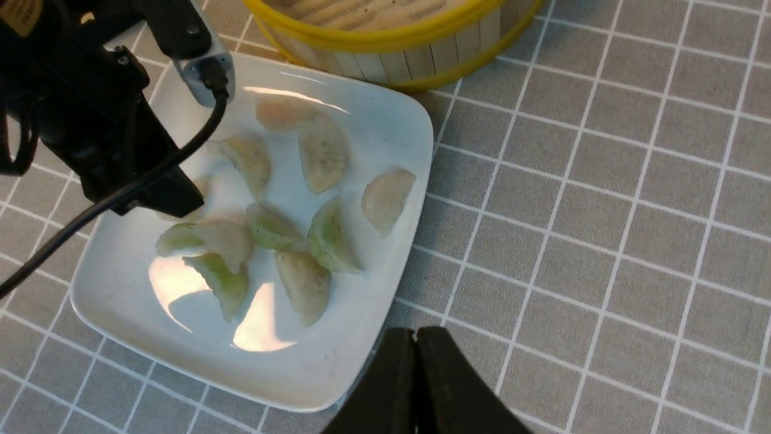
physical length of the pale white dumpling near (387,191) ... 0.042 meters
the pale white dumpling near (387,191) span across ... 0.029 meters
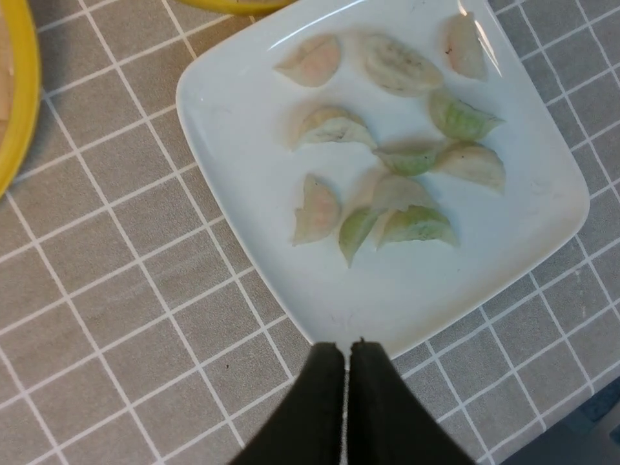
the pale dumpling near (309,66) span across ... 0.041 meters
